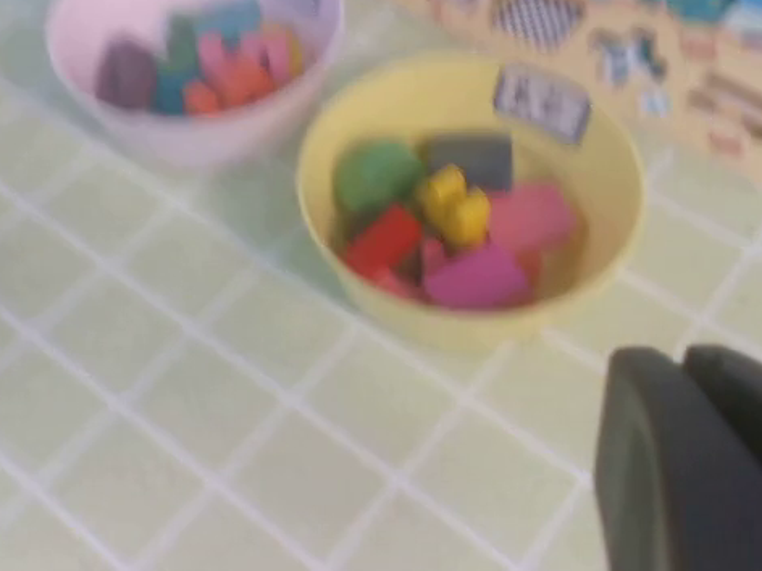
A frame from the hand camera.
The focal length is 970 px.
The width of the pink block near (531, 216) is 0.033 metres.
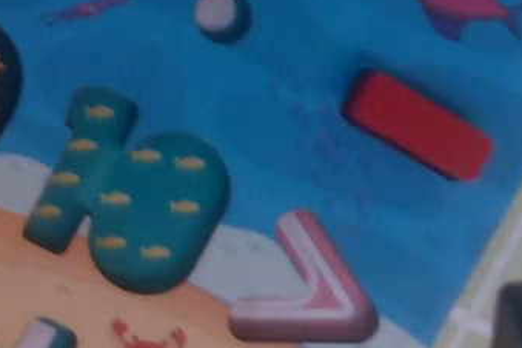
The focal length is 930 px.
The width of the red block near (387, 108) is 0.013 metres.
